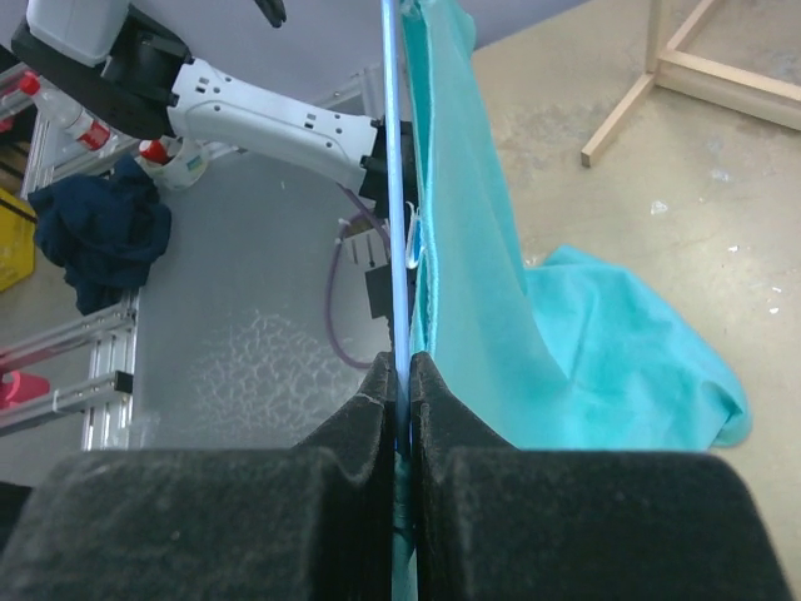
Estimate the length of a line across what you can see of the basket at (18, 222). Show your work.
Real size ≈ 35.8 cm
Edge pixels: (18, 199), (18, 281)
Size in pixels = 281 − 199 = 82 px
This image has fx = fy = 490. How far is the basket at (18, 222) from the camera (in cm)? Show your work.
Depth = focal length × real size / size in pixels = 490 × 35.8 / 82 = 213.9 cm
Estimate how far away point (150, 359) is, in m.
0.706
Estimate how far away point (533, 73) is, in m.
0.652
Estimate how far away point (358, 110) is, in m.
0.739
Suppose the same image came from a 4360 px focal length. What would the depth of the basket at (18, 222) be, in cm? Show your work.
Depth = focal length × real size / size in pixels = 4360 × 35.8 / 82 = 1903.5 cm
